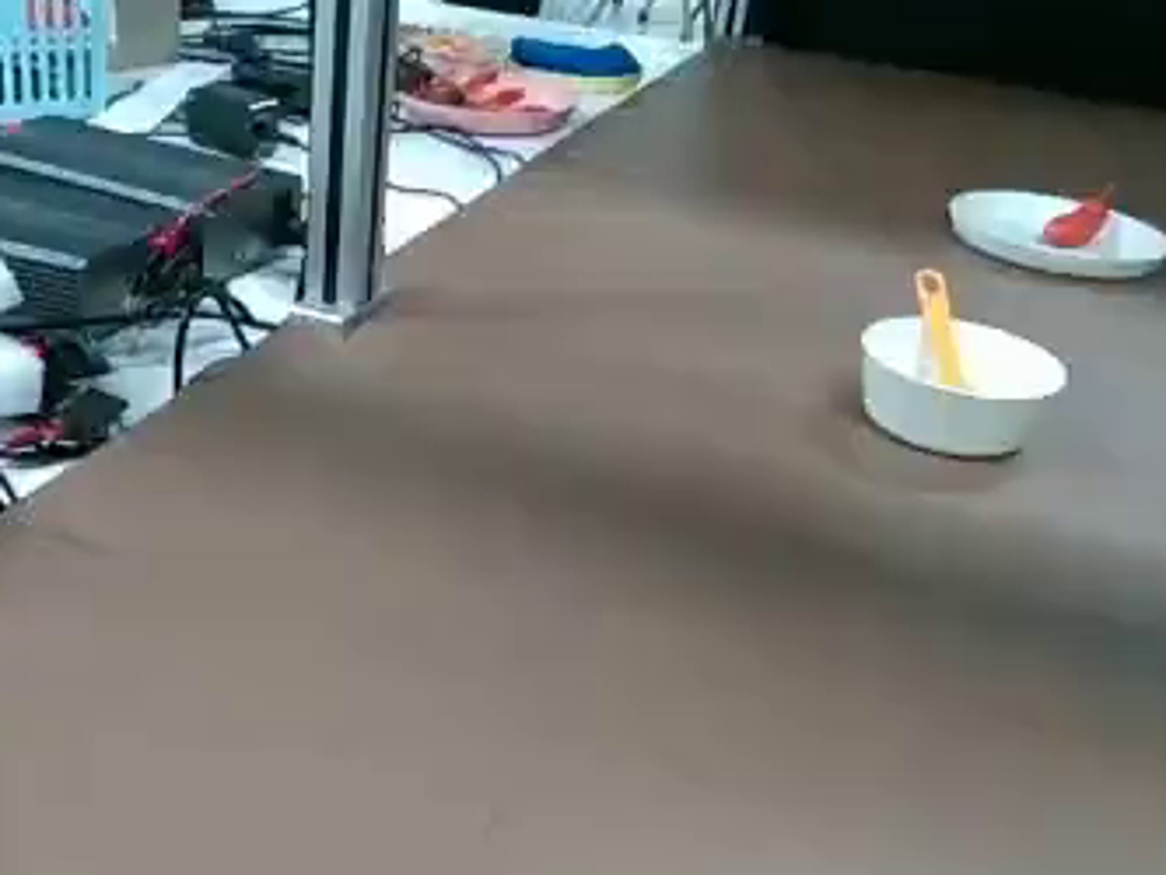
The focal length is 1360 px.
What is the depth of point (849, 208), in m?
1.219
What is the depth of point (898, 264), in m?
1.094
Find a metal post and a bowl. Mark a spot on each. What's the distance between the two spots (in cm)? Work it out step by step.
Metal post: pixel (351, 148), depth ≈ 85.0 cm
Bowl: pixel (1013, 376), depth ≈ 83.2 cm
Offset across the image ≈ 43.2 cm
Depth offset = 85.0 - 83.2 = 1.8 cm
Distance = √(offset across the image² + depth offset²) = √(43.2² + 1.8²) = 43.2 cm
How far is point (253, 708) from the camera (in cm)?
55.1
